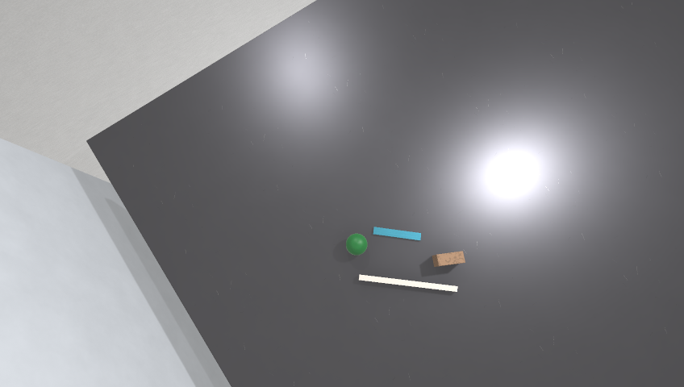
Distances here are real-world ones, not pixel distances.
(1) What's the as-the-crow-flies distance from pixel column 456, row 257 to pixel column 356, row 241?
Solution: about 0.19 m
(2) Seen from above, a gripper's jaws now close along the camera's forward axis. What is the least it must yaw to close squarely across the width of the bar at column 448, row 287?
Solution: about 7 deg
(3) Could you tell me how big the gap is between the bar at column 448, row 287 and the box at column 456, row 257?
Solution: about 0.03 m
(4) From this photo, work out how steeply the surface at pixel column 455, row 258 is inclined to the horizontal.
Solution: about 0 deg
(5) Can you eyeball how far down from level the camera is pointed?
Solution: about 77 deg
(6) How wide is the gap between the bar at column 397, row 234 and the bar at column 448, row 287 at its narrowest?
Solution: about 0.08 m
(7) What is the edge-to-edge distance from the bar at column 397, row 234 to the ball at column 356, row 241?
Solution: about 0.02 m
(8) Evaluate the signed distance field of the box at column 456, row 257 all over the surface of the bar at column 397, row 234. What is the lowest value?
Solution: about 0.04 m
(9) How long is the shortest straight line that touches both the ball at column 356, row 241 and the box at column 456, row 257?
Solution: about 0.13 m
